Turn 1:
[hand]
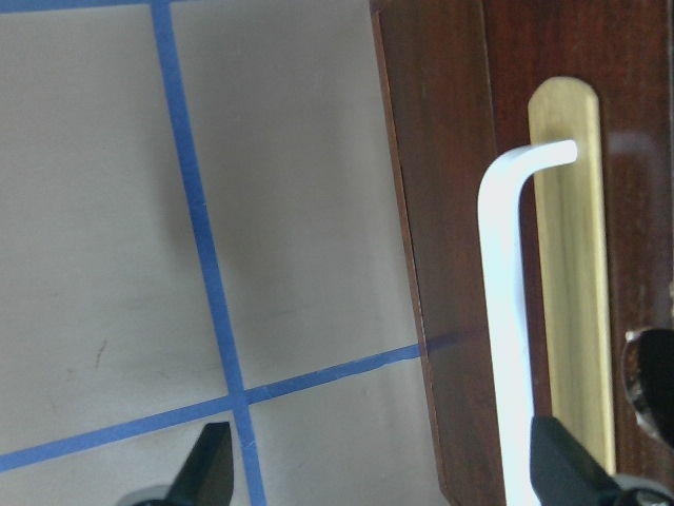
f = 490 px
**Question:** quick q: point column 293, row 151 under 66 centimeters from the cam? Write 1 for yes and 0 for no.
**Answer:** 1

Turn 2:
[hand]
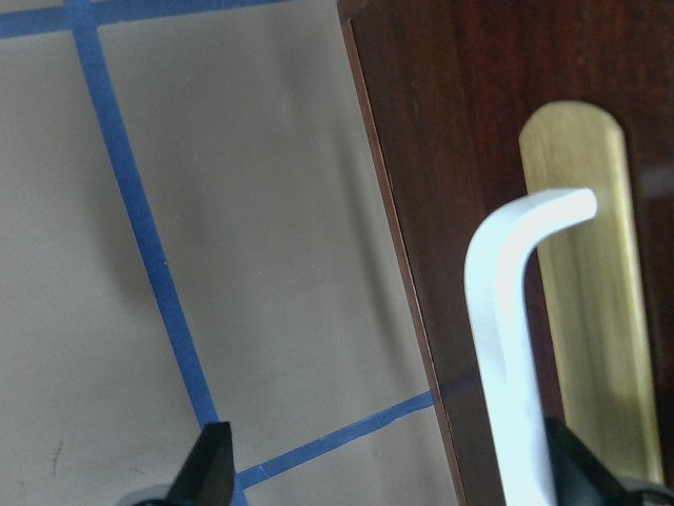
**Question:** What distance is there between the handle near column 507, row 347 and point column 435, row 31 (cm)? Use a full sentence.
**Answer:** The distance from the handle near column 507, row 347 to point column 435, row 31 is 12.1 centimeters.

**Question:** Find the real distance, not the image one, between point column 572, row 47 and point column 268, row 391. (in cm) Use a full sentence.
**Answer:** Measured point to point, point column 572, row 47 and point column 268, row 391 are 21.2 centimeters apart.

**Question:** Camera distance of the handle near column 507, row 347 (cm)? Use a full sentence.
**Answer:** The estimated depth of the handle near column 507, row 347 from the camera is 12.7 centimeters.

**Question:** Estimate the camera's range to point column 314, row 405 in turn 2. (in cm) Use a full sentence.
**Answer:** Seen from the camera, point column 314, row 405 in turn 2 lies at a depth of 27.5 centimeters.

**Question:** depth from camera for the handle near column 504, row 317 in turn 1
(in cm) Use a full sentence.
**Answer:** Along the camera's viewing axis, the handle near column 504, row 317 in turn 1 is 16.7 centimeters out.

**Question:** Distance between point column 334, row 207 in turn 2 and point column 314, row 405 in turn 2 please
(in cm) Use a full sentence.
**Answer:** The segment joining point column 334, row 207 in turn 2 and point column 314, row 405 in turn 2 has a length of 11.2 centimeters.

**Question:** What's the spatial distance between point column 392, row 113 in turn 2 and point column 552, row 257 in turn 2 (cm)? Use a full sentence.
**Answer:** Point column 552, row 257 in turn 2 lies at a distance from point column 392, row 113 in turn 2 of about 11.7 centimeters.

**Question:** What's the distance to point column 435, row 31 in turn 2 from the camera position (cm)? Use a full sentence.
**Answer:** The camera is separated from point column 435, row 31 in turn 2 by 18.2 centimeters.

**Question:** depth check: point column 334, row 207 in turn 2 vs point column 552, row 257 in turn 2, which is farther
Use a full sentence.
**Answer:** Given point column 334, row 207 in turn 2 and point column 552, row 257 in turn 2, the farther one from the lens is point column 334, row 207 in turn 2.

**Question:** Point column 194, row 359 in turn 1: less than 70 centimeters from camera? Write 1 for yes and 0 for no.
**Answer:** 1

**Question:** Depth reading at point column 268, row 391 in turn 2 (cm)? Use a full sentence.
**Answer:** Point column 268, row 391 in turn 2 lies at roughly 26.5 centimeters from the camera.

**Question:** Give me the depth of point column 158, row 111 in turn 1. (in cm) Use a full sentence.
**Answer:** From the lens, point column 158, row 111 in turn 1 is about 27.2 centimeters away.

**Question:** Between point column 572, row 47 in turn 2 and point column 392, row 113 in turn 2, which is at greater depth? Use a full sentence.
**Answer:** Between point column 572, row 47 in turn 2 and point column 392, row 113 in turn 2, the greater distance from the camera belongs to point column 392, row 113 in turn 2.

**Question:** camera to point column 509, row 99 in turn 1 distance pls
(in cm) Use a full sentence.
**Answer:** In camera coordinates, point column 509, row 99 in turn 1 has a depth of 19.3 centimeters.

